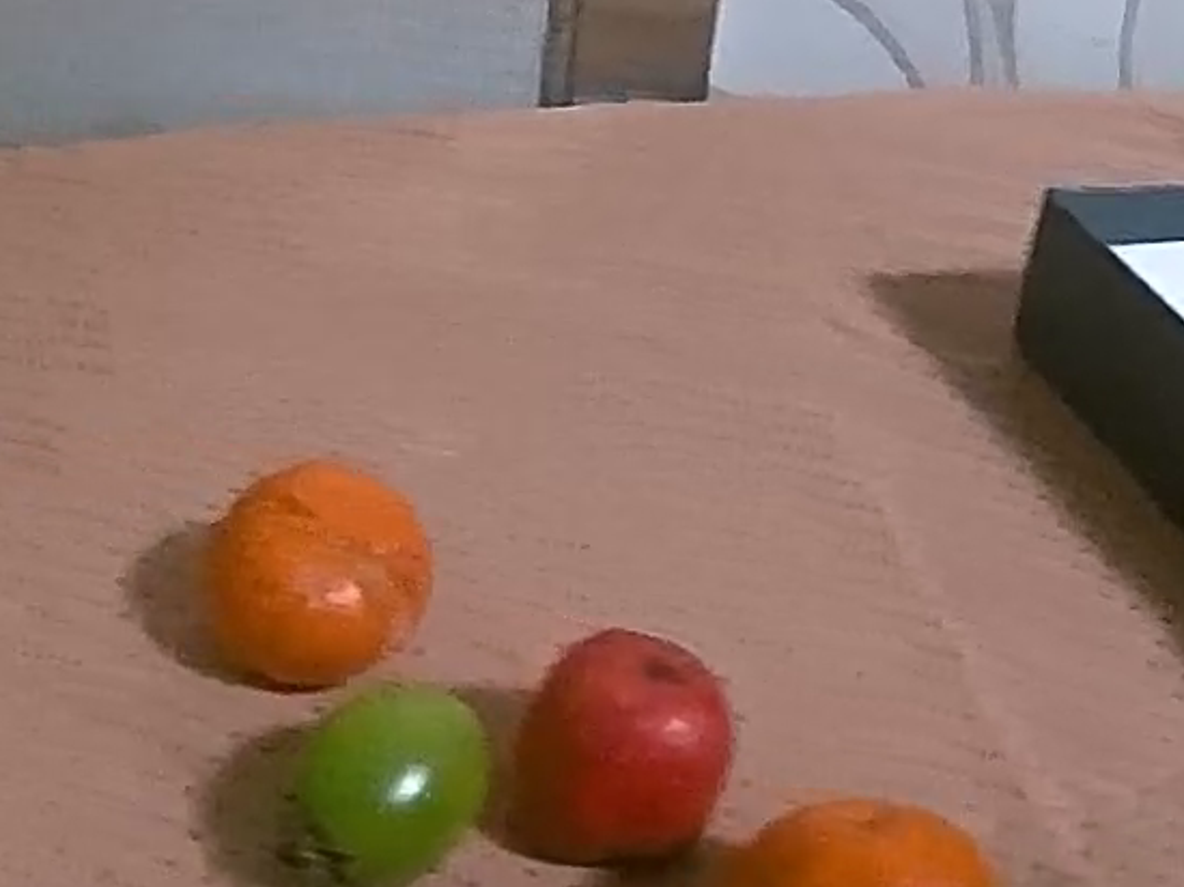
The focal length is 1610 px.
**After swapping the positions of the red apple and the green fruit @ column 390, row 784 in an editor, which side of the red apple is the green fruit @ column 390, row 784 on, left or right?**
Right

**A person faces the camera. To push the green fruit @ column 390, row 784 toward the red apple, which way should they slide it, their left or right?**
Left

